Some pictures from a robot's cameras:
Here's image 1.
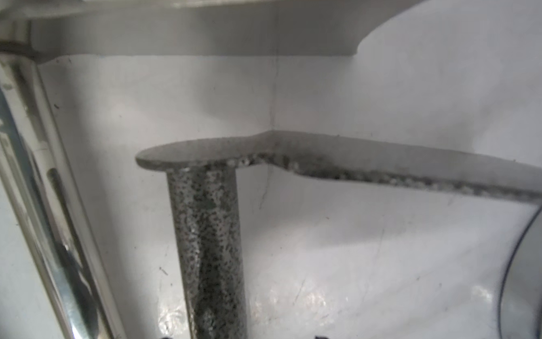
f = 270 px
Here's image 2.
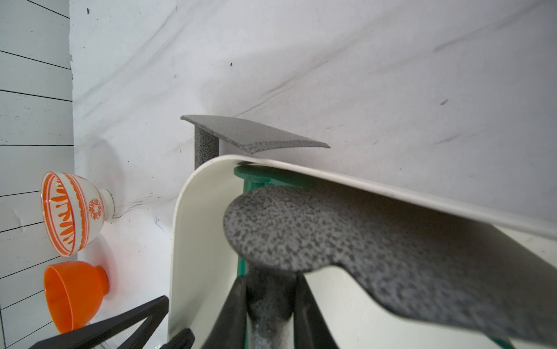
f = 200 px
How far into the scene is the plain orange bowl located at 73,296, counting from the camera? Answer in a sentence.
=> Seen from the camera, the plain orange bowl located at 73,296 lies at a depth of 0.291 m.
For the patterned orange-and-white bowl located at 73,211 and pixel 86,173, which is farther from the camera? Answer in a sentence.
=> Ranking the patterned orange-and-white bowl located at 73,211 and pixel 86,173 by depth, the farther comes out as pixel 86,173.
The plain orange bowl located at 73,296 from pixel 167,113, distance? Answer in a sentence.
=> The plain orange bowl located at 73,296 and pixel 167,113 sit about 0.298 m from each other.
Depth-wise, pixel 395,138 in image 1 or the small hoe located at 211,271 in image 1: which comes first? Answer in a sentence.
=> Comparing how far pixel 395,138 in image 1 and the small hoe located at 211,271 in image 1 are from the camera, the nearer is the small hoe located at 211,271 in image 1.
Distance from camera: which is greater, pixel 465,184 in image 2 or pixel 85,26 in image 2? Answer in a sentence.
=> Seen from the camera, of pixel 465,184 in image 2 and pixel 85,26 in image 2 the further one is pixel 85,26 in image 2.
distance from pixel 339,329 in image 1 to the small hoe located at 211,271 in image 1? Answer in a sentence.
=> The distance of pixel 339,329 in image 1 from the small hoe located at 211,271 in image 1 is about 0.085 m.
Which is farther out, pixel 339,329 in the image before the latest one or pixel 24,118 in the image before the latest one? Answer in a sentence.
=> Ranking pixel 339,329 in the image before the latest one and pixel 24,118 in the image before the latest one by depth, the farther comes out as pixel 339,329 in the image before the latest one.
